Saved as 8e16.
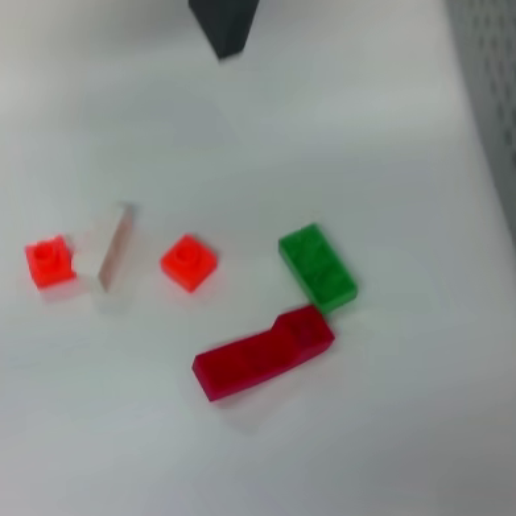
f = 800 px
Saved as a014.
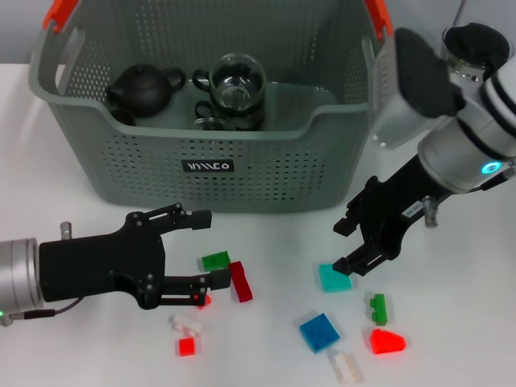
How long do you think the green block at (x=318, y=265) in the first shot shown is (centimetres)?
approx. 3.3 cm
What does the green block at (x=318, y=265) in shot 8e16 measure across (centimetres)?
approx. 1.7 cm
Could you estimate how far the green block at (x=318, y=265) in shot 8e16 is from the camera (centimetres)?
approx. 28.8 cm
